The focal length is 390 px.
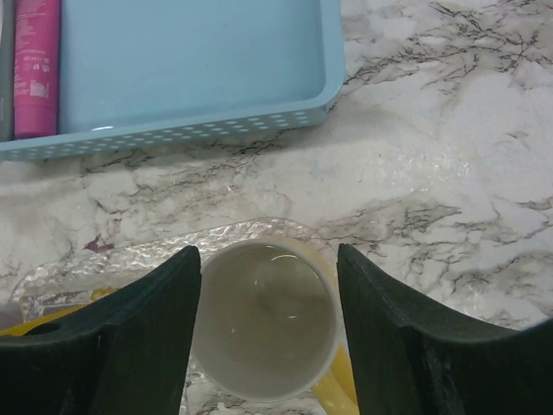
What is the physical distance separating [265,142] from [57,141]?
141 mm

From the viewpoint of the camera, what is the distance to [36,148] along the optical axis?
0.26 m

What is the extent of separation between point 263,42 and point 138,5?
11.2 centimetres

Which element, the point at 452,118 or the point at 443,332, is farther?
the point at 452,118

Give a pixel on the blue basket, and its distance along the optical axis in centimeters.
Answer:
[193,53], 31.0 centimeters

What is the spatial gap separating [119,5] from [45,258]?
0.22 meters

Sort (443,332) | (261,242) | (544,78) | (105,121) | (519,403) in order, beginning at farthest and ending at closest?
1. (105,121)
2. (544,78)
3. (261,242)
4. (443,332)
5. (519,403)

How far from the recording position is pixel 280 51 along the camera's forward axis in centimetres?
29.9

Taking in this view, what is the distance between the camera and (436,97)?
0.921ft

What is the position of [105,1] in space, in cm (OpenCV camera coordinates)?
(-14.4, -17.3, 32.3)

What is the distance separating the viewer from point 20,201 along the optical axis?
337mm

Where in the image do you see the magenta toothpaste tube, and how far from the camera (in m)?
(37, 47), 0.311 m

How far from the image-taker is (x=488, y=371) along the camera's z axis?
45mm

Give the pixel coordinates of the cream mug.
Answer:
[266, 335]

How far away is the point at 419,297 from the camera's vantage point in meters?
0.09

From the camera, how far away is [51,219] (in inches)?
13.07

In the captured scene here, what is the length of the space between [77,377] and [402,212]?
0.838 feet

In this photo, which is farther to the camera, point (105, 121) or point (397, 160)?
point (105, 121)

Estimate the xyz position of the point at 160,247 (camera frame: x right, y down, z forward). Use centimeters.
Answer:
(-9.4, 3.2, 31.5)

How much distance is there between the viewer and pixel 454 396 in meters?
0.05
